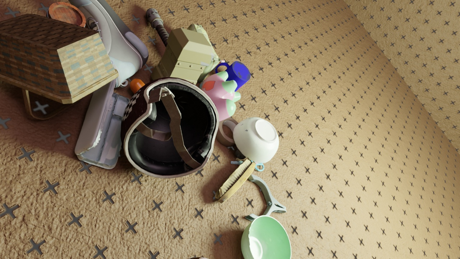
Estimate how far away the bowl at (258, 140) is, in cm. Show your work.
Opposite edges: (233, 139), (279, 139)
True size across the view ≈ 14.1 cm
Size in the image = 279 - 233 = 46 px
Focal length ≈ 330 px
Depth = focal length * true size / size in the image = 330 * 14.1 / 46 = 101.2 cm
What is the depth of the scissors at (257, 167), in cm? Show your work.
Opposite edges: (230, 163), (264, 167)
True size across the view ≈ 10.9 cm
Size in the image = sqrt((264 - 230)^2 + (167 - 163)^2) = 34 px
Depth = focal length * true size / size in the image = 330 * 10.9 / 34 = 105.8 cm
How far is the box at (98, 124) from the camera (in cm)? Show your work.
Opposite edges: (114, 80), (87, 163)
True size across the view ≈ 20.4 cm
Size in the image = sqrt((114 - 87)^2 + (163 - 80)^2) = 87 px
Depth = focal length * true size / size in the image = 330 * 20.4 / 87 = 77.4 cm
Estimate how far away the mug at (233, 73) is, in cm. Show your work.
Opposite edges: (220, 62), (244, 84)
True size across the view ≈ 11.2 cm
Size in the image = sqrt((244 - 220)^2 + (84 - 62)^2) = 33 px
Depth = focal length * true size / size in the image = 330 * 11.2 / 33 = 112.0 cm
